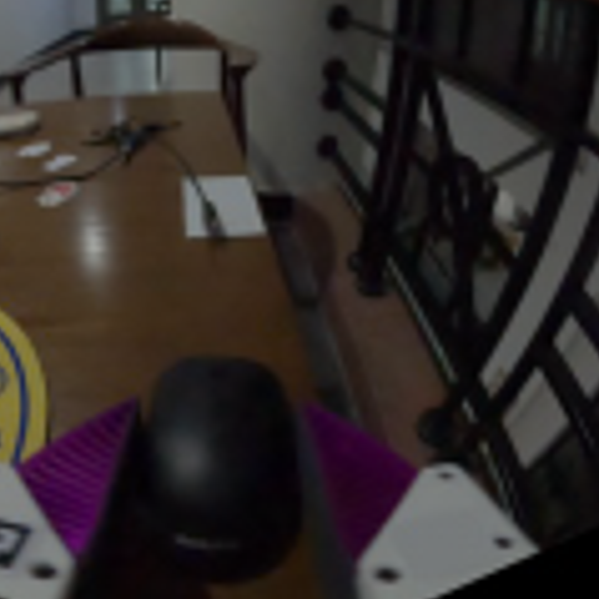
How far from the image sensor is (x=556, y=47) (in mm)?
3102

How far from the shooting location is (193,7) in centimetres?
130.1

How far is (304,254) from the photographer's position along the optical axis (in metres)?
1.441

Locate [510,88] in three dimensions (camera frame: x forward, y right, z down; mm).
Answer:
(649, 395, -352)

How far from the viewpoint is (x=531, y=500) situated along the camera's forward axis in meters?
0.598

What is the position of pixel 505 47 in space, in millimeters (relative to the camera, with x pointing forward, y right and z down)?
(3360, 2115, -2270)

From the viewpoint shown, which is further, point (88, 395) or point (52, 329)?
point (52, 329)

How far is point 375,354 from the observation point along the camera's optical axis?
3.701 feet

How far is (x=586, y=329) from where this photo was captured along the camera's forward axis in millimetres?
487

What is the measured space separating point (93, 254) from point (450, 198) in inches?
28.68

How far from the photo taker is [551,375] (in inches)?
22.27

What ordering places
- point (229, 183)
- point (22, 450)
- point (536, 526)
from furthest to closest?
point (536, 526)
point (229, 183)
point (22, 450)

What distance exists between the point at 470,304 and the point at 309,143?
0.979 m

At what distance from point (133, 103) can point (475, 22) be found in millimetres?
4089

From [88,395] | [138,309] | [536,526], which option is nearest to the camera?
[88,395]

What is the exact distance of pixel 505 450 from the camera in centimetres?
68.3

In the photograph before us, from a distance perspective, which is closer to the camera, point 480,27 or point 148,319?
point 148,319

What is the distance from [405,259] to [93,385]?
1.006 meters

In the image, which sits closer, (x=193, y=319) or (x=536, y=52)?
(x=193, y=319)

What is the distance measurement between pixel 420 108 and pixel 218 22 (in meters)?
0.829

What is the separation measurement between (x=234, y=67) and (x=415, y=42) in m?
0.412

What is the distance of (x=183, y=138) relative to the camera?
46.7 cm

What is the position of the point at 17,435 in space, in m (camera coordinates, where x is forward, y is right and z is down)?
(0.173, -0.130, 0.070)
